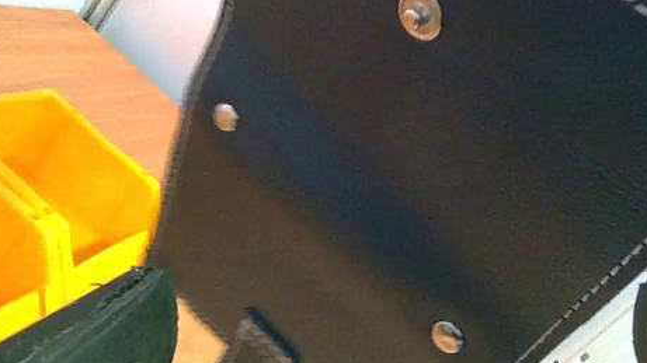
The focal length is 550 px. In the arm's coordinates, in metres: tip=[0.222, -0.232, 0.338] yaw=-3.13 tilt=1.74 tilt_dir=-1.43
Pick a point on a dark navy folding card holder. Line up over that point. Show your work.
Dark navy folding card holder: pixel (379, 185)
Going straight down, the gripper lands at: (404, 299)
Offset right in the image ≈ -0.013 m
Offset up in the image ≈ 0.017 m
Image right, in the arm's axes = (cos(yaw), sin(yaw)) = (cos(-3.13), sin(-3.13)) = (-1.000, -0.012)
Image up, in the arm's axes = (-sin(yaw), cos(yaw)) = (0.012, -1.000)
Move = offset right * image right + offset up * image up = -0.013 * (-1.000, -0.012) + 0.017 * (0.012, -1.000) = (0.013, -0.017) m
New position = tip + move = (0.222, -0.232) + (0.013, -0.017) = (0.235, -0.249) m
Length of the move = sqrt(0.013^2 + (-0.017)^2) = 0.021 m
Lined up to begin with (within 0.02 m)? 0.021 >= 0.02, so no
